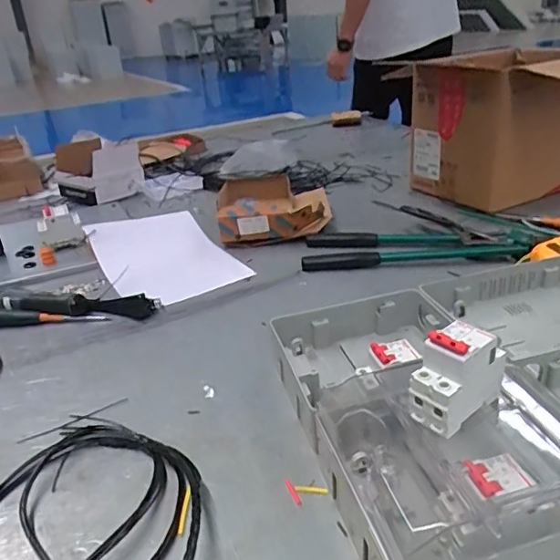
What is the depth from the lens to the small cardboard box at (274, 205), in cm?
108.6
